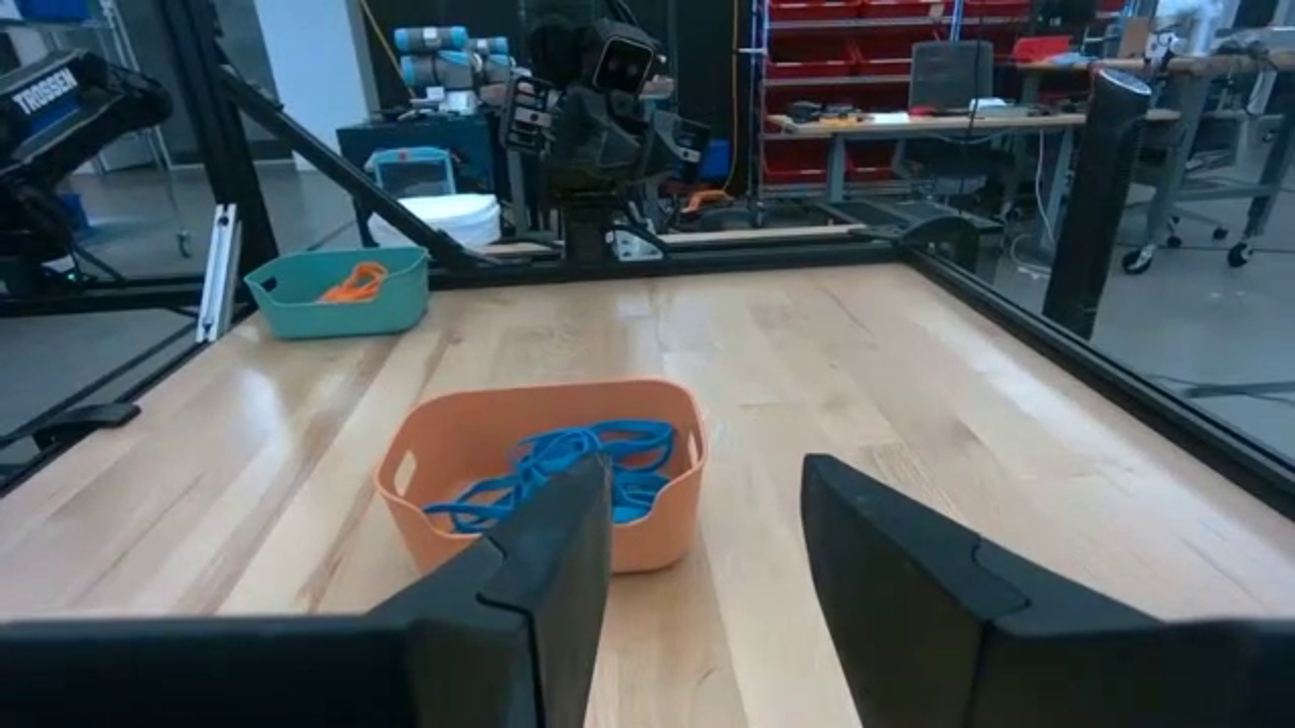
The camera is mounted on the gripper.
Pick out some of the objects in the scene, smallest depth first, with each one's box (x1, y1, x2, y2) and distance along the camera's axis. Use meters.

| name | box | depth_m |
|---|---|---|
| orange plastic basket | [374, 378, 706, 572] | 0.352 |
| blue rope | [423, 421, 676, 534] | 0.352 |
| wooden desk | [0, 265, 1295, 728] | 0.404 |
| teal plastic basket | [245, 247, 429, 340] | 0.653 |
| orange rope | [320, 261, 388, 303] | 0.662 |
| wooden desk | [1016, 51, 1295, 77] | 2.878 |
| black office chair | [892, 40, 1014, 196] | 3.117 |
| red storage bin | [767, 36, 858, 79] | 3.412 |
| red storage bin | [856, 32, 929, 75] | 3.445 |
| red storage bin | [846, 142, 894, 182] | 3.489 |
| red storage bin | [763, 140, 830, 184] | 3.501 |

